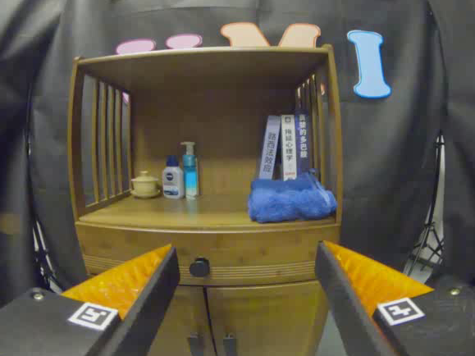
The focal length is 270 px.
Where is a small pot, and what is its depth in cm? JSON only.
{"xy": [146, 185], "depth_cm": 79.3}
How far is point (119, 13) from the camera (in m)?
0.926
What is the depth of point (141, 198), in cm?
78.9
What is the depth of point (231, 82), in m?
0.817
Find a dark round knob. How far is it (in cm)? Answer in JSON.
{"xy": [200, 265], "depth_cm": 49.7}
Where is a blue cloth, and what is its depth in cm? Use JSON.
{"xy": [285, 199], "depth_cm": 55.1}
